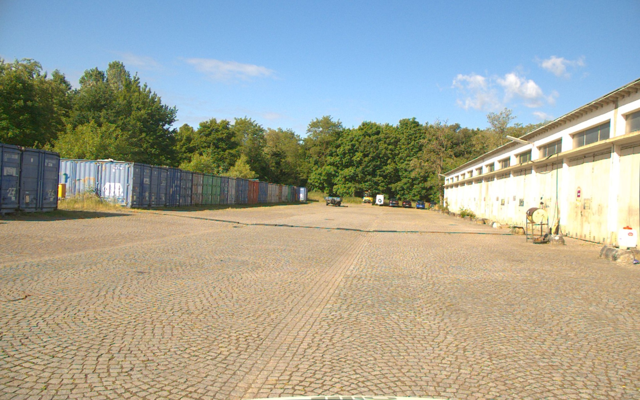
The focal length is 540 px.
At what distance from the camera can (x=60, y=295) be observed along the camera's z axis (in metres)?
6.96

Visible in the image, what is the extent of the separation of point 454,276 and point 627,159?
1286 cm

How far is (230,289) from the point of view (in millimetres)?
8337

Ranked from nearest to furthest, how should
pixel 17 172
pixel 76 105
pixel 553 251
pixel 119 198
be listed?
pixel 553 251, pixel 17 172, pixel 119 198, pixel 76 105

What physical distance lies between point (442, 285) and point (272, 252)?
5.35 metres

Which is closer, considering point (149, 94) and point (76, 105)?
point (76, 105)

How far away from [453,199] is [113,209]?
53.7 metres

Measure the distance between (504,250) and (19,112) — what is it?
5171cm

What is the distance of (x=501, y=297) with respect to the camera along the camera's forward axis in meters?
8.50

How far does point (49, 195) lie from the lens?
2324cm

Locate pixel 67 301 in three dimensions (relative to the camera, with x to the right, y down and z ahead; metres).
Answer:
(-3.21, 1.25, 6.71)

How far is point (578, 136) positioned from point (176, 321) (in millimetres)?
24516

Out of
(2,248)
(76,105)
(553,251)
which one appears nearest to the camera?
(2,248)

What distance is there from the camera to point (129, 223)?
21113mm

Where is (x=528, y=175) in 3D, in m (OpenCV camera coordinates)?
(13.02, -1.29, 34.48)

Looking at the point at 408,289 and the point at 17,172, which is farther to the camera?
the point at 17,172

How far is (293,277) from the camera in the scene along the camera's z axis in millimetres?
9873

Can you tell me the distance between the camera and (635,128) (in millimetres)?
20537

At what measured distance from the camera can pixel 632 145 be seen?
19758mm

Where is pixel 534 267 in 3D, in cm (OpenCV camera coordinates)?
(498, 160, 1278)

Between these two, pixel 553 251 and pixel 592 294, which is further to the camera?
pixel 553 251

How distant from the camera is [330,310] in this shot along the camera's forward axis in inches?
289

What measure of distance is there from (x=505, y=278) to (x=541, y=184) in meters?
22.5
